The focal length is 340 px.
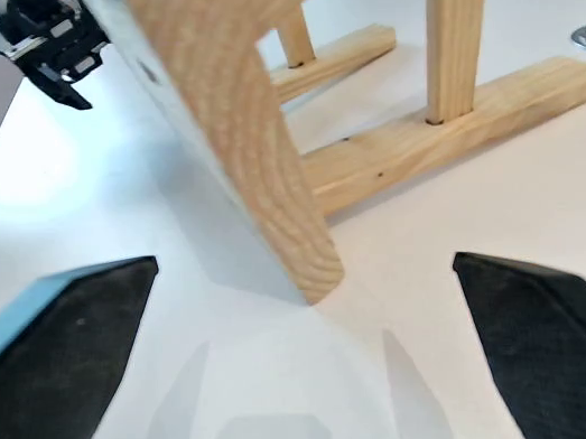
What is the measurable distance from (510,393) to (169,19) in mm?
120

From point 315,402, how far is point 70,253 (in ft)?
0.70

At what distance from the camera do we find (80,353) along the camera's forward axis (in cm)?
6.4

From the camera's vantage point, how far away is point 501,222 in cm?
17.2

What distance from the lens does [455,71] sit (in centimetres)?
18.7

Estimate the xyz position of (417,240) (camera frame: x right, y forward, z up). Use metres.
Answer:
(0.065, 0.177, -0.011)

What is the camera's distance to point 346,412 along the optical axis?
0.12 m

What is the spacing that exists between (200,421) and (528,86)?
0.26 m

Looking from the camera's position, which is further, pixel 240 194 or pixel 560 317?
pixel 240 194

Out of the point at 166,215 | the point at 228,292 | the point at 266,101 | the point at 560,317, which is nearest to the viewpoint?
the point at 560,317

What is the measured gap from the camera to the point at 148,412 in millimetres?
145

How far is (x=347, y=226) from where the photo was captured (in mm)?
197

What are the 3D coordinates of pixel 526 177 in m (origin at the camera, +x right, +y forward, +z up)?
(0.128, 0.190, 0.023)

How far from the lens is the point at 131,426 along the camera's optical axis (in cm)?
14.2

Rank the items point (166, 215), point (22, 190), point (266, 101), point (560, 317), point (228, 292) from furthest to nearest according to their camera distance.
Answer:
point (22, 190)
point (166, 215)
point (228, 292)
point (266, 101)
point (560, 317)

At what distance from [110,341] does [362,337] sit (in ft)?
0.34

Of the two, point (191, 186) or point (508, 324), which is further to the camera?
point (191, 186)

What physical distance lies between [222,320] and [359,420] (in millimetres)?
82

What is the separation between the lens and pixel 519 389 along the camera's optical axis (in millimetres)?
70

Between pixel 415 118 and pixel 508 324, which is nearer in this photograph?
pixel 508 324

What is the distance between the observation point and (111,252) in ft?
0.78

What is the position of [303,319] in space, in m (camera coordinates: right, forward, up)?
(0.005, 0.160, -0.048)

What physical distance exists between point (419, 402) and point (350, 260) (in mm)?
76
